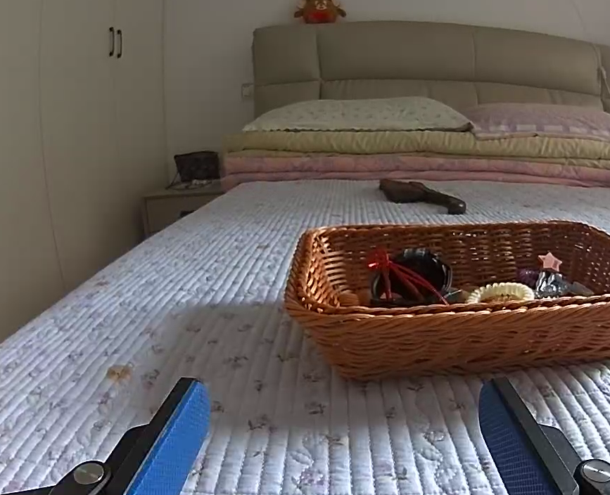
Query: At which pixel can you see the brown wicker basket, and how far away, in millimeters?
Result: column 498, row 338, 244 millimetres
Query: Point to the pink star clip.
Result: column 551, row 262
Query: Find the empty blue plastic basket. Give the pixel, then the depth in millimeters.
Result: No empty blue plastic basket in view, so I can't say.
